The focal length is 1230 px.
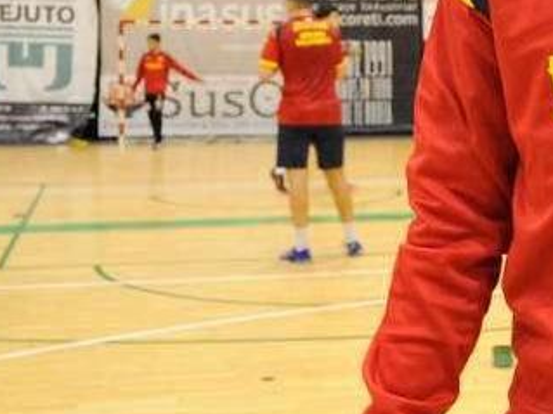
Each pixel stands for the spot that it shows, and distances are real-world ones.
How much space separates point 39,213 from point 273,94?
10163 millimetres

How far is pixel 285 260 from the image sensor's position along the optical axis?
29.2ft

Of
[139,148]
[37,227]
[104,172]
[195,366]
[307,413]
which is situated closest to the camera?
[307,413]

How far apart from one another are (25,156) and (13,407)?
46.3 feet

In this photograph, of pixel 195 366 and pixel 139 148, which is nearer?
pixel 195 366

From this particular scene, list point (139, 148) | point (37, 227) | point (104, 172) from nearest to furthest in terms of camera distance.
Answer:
point (37, 227), point (104, 172), point (139, 148)

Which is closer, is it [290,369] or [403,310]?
[403,310]

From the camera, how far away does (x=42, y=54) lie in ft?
69.7

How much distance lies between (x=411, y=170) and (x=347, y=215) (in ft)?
24.5

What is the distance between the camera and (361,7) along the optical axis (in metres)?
21.7

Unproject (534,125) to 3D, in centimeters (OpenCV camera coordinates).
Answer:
(33, -10, 154)

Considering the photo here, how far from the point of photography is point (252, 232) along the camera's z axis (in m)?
10.4

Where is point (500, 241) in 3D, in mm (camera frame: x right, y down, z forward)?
(302, 47, 1651)

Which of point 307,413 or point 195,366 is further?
point 195,366

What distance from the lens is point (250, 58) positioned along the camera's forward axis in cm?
2143

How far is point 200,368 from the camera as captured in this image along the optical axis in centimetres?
579

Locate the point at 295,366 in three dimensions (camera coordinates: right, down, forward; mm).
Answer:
(93, 735, 5766)

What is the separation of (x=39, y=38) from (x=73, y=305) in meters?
14.4

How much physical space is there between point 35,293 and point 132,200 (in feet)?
16.7

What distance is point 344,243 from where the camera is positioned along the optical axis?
381 inches

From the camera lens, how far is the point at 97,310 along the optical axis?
7.31 meters

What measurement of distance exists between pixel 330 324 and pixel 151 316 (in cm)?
106

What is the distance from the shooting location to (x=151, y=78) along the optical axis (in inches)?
785
